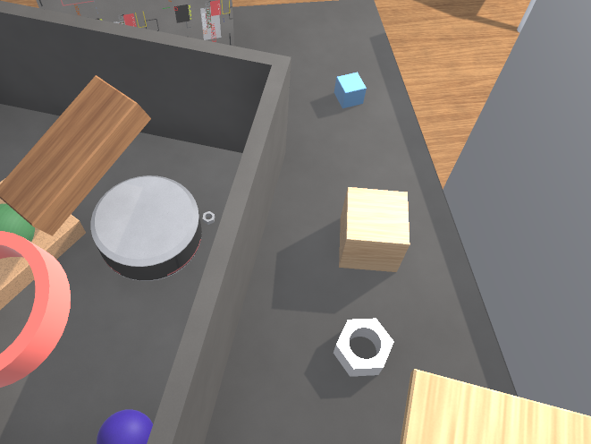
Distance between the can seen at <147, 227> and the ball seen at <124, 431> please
Roughly 153 millimeters.
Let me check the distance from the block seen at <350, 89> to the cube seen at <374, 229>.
Roughly 176 millimeters.
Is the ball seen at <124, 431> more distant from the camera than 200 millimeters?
Yes.
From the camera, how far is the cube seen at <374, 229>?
Roughly 439 millimeters.
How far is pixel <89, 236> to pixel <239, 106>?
Roughly 168 millimeters.
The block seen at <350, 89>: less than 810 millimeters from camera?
Yes.
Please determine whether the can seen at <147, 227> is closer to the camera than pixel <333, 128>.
Yes.
